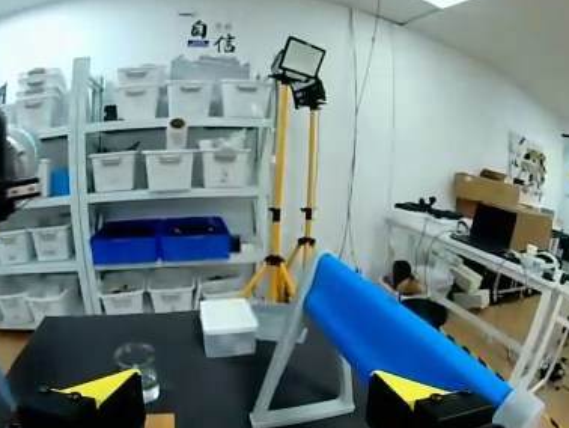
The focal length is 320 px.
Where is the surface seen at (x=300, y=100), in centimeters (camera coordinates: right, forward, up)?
(11.9, 212.2, 79.6)

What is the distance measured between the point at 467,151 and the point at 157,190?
3141 millimetres

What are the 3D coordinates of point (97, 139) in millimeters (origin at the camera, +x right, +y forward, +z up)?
(-1243, 1851, 554)

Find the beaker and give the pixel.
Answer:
(149,388)

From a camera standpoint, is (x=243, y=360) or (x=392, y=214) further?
(x=392, y=214)

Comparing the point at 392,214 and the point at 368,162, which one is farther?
the point at 368,162

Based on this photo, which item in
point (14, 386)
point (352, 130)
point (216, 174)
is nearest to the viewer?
point (14, 386)

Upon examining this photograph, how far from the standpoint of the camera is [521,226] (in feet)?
7.994

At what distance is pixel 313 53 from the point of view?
1673 mm

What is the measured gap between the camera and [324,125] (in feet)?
8.257

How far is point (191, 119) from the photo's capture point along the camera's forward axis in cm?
174.3

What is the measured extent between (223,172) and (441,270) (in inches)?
84.27

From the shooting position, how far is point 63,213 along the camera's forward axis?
1939 mm

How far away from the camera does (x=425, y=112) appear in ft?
9.307

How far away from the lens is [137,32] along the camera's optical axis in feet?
6.454

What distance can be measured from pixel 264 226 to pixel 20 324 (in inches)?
76.74

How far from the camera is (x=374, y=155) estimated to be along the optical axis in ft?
8.940

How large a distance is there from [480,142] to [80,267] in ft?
13.213
